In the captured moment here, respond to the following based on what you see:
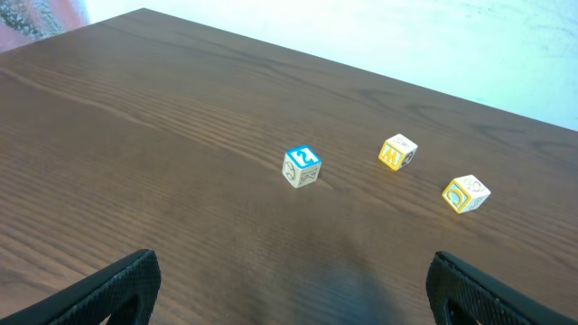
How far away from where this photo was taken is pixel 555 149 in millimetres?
473

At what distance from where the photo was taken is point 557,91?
1.742 ft

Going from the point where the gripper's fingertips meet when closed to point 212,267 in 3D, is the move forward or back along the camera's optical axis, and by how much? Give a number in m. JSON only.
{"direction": "forward", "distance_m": 0.143}

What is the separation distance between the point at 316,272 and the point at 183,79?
0.35m

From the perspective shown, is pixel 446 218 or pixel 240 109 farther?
pixel 240 109

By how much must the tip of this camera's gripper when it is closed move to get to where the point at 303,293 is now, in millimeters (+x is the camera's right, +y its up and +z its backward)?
(11, -71, -139)

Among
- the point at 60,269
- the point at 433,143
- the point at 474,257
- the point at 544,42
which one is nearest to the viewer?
the point at 60,269

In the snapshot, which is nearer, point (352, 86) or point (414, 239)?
point (414, 239)

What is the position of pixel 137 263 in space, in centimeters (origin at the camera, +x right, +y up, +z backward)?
(-4.4, -2.9, -8.4)

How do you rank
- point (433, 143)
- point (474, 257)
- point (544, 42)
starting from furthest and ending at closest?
1. point (544, 42)
2. point (433, 143)
3. point (474, 257)

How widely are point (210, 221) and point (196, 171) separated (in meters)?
0.07

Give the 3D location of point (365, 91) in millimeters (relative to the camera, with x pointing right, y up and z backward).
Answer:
(128, 125, -513)

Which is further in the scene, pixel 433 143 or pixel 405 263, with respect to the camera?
pixel 433 143

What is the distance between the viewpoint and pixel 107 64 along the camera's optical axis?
0.44 metres

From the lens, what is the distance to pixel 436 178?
36.9 cm

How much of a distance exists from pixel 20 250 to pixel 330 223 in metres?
0.26

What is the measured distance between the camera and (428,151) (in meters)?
0.41

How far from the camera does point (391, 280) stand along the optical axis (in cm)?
25.6

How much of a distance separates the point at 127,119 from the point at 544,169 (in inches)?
22.73

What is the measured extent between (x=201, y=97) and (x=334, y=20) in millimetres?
324

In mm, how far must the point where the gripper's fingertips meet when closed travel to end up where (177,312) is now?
158

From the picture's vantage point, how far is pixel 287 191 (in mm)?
312

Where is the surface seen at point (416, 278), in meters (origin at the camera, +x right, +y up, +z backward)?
(0.112, -0.103, -0.261)

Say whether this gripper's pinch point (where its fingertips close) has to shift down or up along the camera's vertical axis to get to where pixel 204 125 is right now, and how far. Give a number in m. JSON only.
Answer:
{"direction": "up", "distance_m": 0.082}

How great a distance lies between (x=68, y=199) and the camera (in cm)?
26.2

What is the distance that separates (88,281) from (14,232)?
9.45 inches

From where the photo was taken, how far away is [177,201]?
11.04 inches
